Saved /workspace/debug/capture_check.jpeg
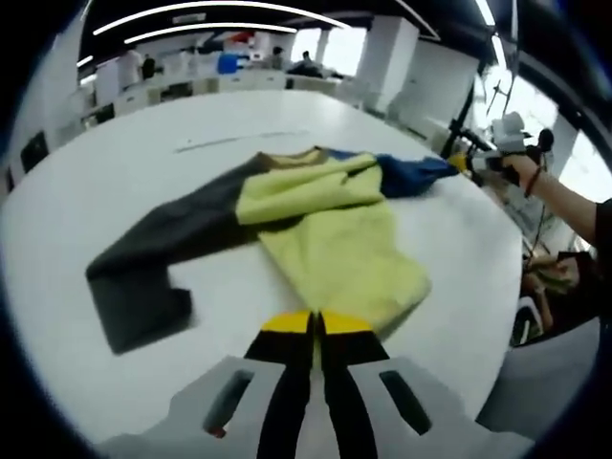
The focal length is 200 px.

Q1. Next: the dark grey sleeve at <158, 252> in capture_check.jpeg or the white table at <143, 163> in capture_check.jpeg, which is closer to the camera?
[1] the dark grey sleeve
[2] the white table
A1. 1

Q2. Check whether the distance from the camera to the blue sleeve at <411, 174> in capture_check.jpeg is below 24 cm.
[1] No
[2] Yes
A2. 1

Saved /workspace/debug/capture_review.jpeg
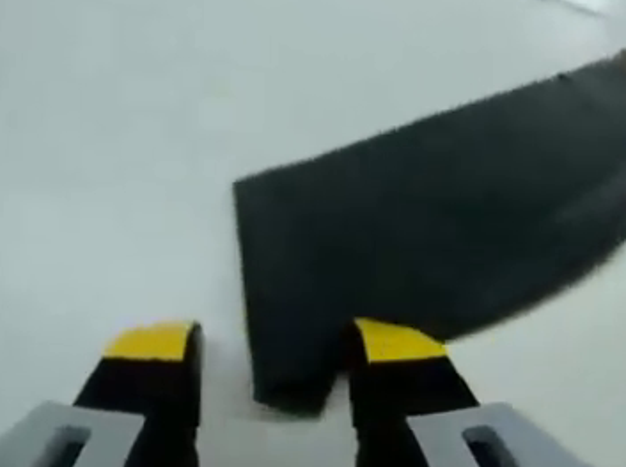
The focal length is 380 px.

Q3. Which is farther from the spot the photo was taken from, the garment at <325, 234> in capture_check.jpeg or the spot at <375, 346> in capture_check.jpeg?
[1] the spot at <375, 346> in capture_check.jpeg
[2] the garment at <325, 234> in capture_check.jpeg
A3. 2

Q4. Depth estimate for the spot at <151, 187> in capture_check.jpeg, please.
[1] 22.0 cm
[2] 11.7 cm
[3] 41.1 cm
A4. 1

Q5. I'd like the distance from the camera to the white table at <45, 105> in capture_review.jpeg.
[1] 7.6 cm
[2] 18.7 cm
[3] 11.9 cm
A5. 2

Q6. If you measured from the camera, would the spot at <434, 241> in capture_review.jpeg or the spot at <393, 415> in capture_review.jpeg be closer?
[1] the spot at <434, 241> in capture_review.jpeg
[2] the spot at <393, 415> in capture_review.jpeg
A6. 2

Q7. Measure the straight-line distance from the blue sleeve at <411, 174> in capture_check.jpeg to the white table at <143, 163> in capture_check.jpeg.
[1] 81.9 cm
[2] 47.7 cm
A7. 2

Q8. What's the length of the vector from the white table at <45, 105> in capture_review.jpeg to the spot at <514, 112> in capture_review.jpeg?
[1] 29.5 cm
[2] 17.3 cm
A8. 1

